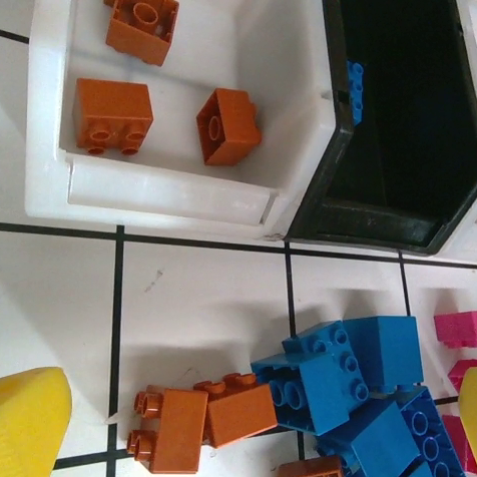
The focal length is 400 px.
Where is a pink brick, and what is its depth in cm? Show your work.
Pixel: (476, 328)
Endpoints: (467, 312), (470, 347)
Size in pixels = √((470 - 467)² + (347 - 312)²) = 35 px
True size ≈ 2.5 cm
Depth = focal length · true size / size in pixels = 400 · 2.5 / 35 = 28.6 cm
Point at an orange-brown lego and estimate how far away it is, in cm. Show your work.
Pixel: (229, 132)
Endpoints: (222, 88), (235, 164)
Size in pixels = √((235 - 222)² + (164 - 88)²) = 77 px
True size ≈ 4.2 cm
Depth = focal length · true size / size in pixels = 400 · 4.2 / 77 = 21.8 cm
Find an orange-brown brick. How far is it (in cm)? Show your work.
Pixel: (241, 411)
Endpoints: (206, 416), (270, 396)
Size in pixels = √((270 - 206)² + (416 - 396)²) = 67 px
True size ≈ 3.1 cm
Depth = focal length · true size / size in pixels = 400 · 3.1 / 67 = 18.5 cm
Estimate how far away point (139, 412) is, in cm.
17.2
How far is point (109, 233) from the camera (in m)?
0.197
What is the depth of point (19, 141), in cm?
18.7
